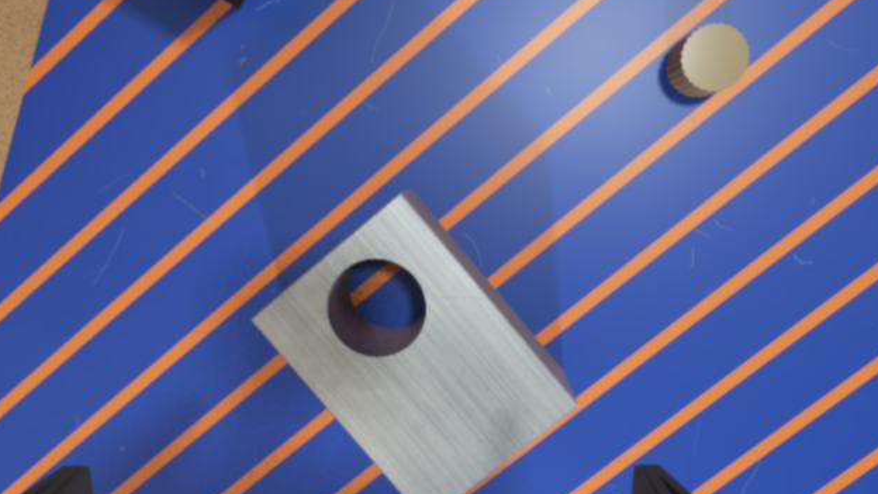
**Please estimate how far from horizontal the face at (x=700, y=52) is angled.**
~0°

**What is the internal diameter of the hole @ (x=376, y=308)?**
~2.8 cm

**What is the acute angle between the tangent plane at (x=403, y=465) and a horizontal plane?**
~0°

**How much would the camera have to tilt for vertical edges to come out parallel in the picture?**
~82°

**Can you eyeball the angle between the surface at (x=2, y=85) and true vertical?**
~17°

